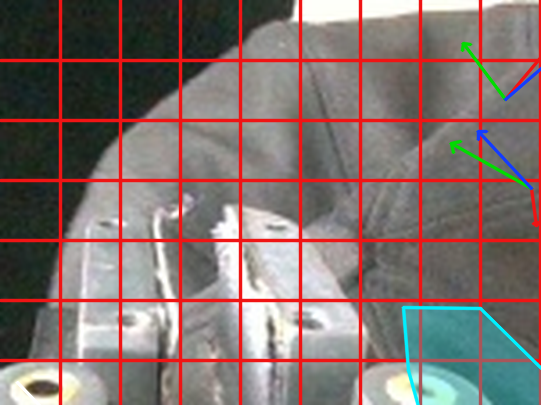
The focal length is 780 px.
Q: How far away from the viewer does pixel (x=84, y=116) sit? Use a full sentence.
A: From the viewpoint of this photo, pixel (x=84, y=116) is 1.25 m away.
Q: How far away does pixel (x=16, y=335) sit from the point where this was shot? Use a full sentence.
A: In camera coordinates, pixel (x=16, y=335) has a depth of 1.22 m.
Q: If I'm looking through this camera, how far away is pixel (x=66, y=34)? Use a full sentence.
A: The photo places pixel (x=66, y=34) at a depth of 1.21 m.
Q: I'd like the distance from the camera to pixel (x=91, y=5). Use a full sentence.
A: Relative to the camera, pixel (x=91, y=5) sits at a depth of 1.23 m.
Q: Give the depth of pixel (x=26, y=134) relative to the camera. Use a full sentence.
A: In this image, the depth of pixel (x=26, y=134) is roughly 1.19 m.
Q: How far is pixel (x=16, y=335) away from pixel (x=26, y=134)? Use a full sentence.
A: The distance of pixel (x=16, y=335) from pixel (x=26, y=134) is about 0.33 m.
